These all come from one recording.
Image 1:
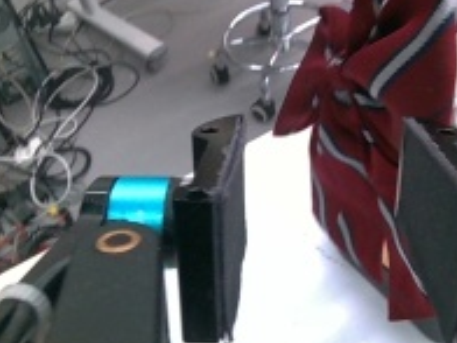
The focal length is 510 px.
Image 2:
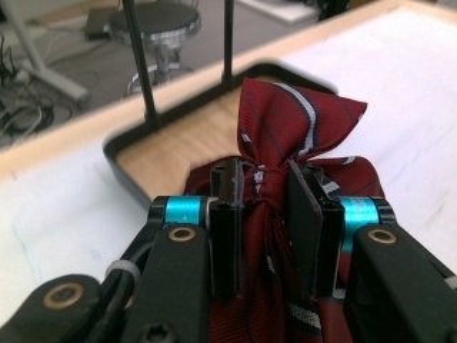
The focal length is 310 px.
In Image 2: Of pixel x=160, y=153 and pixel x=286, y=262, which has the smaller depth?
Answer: pixel x=286, y=262
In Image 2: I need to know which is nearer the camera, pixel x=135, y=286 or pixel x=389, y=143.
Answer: pixel x=135, y=286
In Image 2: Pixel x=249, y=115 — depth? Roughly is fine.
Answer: about 0.1 m
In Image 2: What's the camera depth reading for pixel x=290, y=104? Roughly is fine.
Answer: about 0.1 m
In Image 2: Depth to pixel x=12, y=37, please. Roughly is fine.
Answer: about 1.9 m
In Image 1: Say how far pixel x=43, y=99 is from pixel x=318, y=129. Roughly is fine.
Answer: about 1.4 m
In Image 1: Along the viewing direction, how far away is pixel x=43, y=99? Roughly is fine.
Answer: about 1.5 m
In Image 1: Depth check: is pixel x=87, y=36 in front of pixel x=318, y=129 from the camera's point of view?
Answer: no
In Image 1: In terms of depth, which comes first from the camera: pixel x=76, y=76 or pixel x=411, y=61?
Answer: pixel x=411, y=61
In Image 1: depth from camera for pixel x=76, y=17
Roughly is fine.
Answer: about 1.7 m
